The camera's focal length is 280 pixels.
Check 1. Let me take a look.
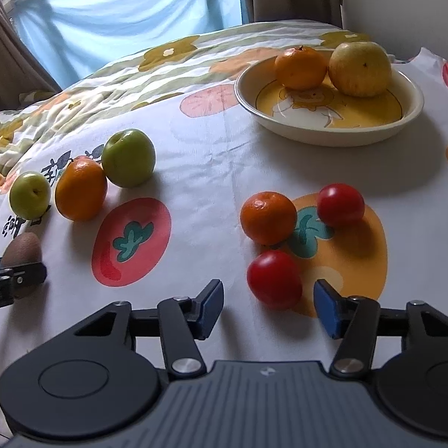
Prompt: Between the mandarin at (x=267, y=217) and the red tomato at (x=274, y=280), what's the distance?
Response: Roughly 4 cm.

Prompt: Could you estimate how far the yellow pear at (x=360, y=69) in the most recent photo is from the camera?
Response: About 24 cm from the camera.

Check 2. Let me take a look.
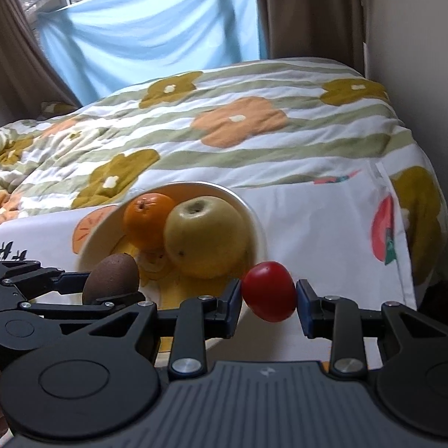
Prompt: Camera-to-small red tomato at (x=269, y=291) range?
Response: About 13 cm.

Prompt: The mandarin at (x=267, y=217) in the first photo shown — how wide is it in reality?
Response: Approximately 4 cm.

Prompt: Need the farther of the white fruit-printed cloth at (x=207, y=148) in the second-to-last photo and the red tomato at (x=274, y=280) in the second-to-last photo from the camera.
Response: The white fruit-printed cloth, I'd say.

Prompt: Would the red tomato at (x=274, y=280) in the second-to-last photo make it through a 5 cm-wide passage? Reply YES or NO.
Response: YES

